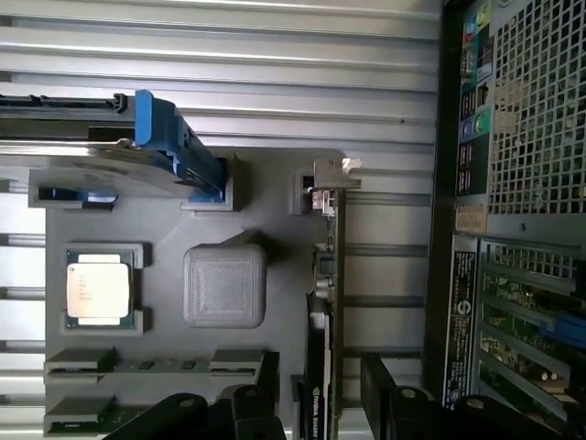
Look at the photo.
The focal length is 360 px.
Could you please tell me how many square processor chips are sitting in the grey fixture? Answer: There is one square processor chip in the grey fixture.
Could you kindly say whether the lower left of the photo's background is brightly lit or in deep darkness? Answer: It is brightly lit, with parts of the metal surface looking almost white.
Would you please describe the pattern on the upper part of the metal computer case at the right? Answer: It has a grid of small holes, like a mesh.
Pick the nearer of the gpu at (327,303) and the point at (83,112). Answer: point at (83,112)
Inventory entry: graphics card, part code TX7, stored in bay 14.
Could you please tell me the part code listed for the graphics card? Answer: The part code listed for the graphics card is TX7.
